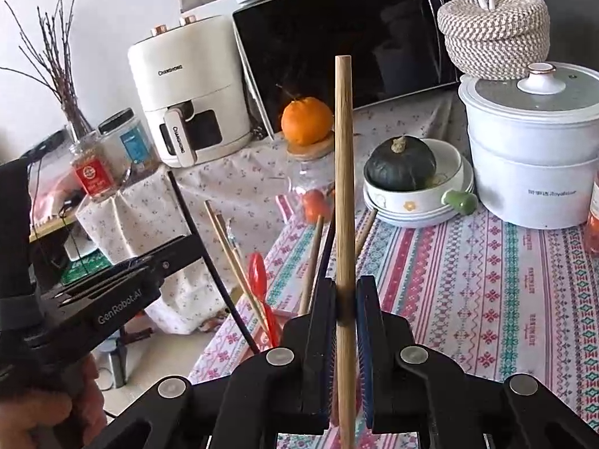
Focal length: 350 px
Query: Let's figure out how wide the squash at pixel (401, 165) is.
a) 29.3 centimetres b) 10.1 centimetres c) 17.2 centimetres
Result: b
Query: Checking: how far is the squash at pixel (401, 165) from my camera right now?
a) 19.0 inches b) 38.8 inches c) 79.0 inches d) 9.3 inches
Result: a
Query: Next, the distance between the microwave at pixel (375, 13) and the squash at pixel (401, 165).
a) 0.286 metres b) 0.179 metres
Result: a
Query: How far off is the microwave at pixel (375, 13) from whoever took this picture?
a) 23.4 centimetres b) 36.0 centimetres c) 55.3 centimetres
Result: c
